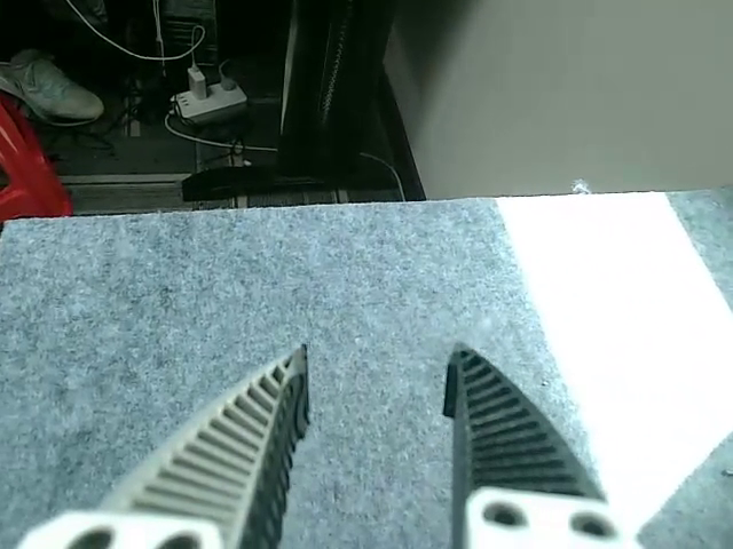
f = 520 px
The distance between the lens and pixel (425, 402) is 25.8 cm.
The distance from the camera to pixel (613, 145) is 61.5 cm.
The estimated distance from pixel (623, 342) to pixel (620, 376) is 2.1 cm.
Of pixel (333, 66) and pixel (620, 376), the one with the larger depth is pixel (333, 66).
